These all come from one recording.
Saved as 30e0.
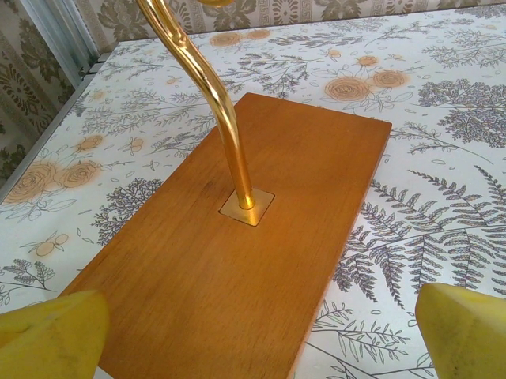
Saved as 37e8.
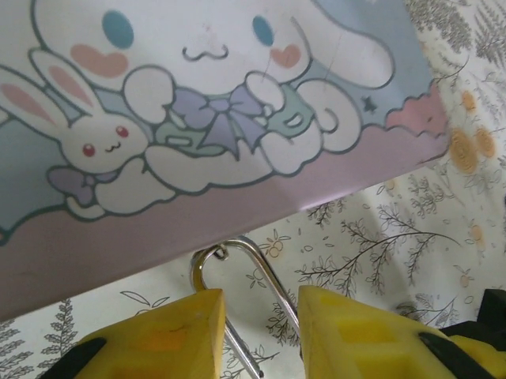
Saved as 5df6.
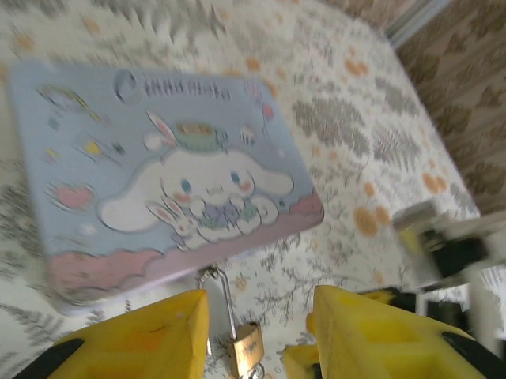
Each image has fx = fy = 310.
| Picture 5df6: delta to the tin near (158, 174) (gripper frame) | Left: 2.2 inches, then up: 0.2 inches, then forward: 3.4 inches |
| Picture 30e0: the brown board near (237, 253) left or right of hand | Left |
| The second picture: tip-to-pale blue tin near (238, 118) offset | Left: 0.2 inches, then up: 2.2 inches, then back: 0.0 inches |
